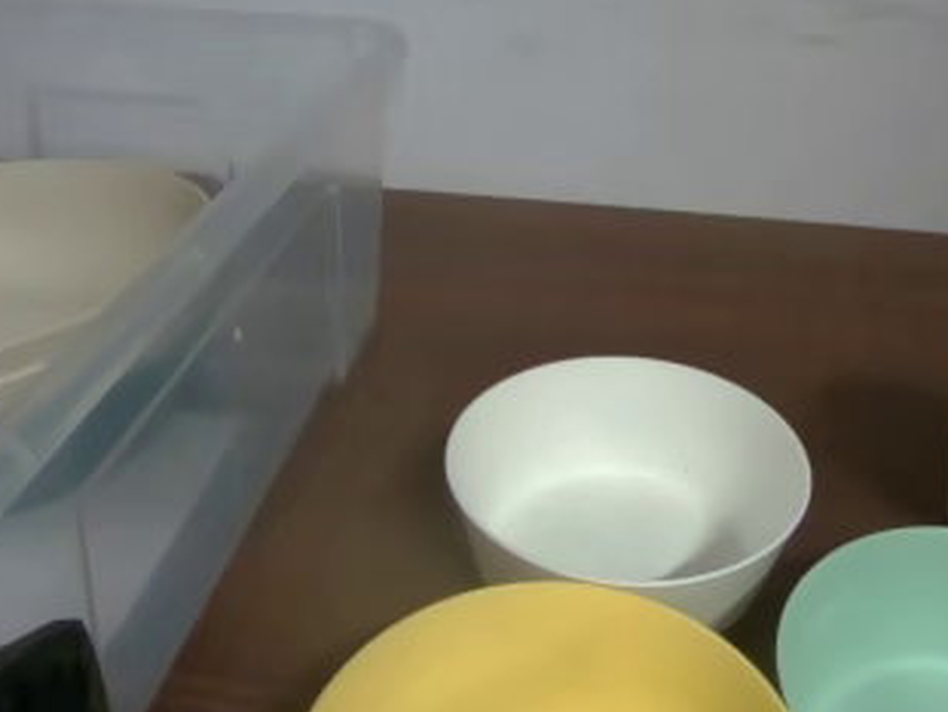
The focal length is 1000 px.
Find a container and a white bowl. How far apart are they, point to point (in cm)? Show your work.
Container: pixel (77, 530), depth ≈ 21.6 cm
White bowl: pixel (628, 469), depth ≈ 38.0 cm
Difference across the image ≈ 12.9 cm
Depth difference = 38.0 − 21.6 = 16.4 cm
Distance = √(difference across the image² + depth difference²) = √(12.9² + 16.4²) = 20.9 cm
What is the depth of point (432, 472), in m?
0.389
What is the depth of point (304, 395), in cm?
38.3
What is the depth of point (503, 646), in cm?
26.9
